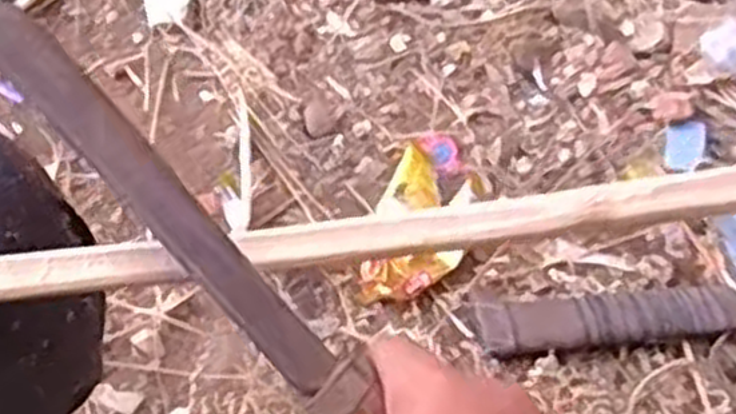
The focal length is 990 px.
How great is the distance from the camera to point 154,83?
0.93 m

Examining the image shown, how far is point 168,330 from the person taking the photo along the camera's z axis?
809 mm

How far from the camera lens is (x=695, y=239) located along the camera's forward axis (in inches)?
37.00

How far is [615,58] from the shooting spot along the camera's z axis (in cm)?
101.7

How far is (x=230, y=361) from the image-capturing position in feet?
2.65

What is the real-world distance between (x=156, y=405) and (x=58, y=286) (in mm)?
427

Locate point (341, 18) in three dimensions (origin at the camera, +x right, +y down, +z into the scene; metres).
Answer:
(-0.028, -0.187, 0.991)

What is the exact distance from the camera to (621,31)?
40.57 inches

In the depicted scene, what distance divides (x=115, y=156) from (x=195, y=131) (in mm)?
537

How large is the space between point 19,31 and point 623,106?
2.388 feet

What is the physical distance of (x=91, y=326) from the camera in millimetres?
434

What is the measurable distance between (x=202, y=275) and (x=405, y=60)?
632mm

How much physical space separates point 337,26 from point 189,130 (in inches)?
7.41

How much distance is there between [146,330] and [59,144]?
0.652ft

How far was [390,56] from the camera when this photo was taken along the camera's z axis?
3.230 ft

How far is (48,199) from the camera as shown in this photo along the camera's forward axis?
0.43 m

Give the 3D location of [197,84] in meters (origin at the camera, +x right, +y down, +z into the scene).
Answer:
(-0.163, -0.116, 0.932)

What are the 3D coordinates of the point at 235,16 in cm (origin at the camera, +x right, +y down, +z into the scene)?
(-13.1, -18.6, 96.9)
